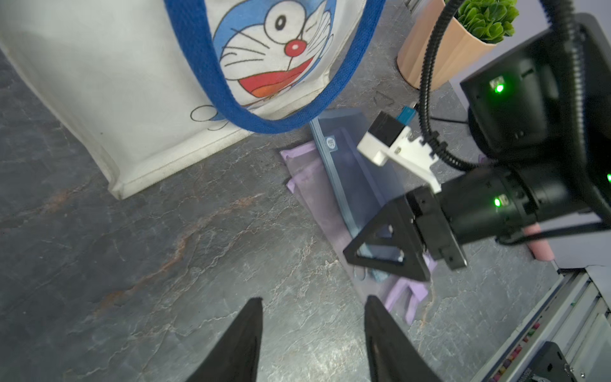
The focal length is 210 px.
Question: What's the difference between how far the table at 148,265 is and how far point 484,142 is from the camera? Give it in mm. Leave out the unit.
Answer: 44

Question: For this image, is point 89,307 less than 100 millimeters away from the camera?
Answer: no

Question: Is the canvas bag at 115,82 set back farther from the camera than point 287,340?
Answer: no

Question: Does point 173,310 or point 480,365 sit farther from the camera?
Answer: point 480,365

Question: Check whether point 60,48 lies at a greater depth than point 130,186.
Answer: no

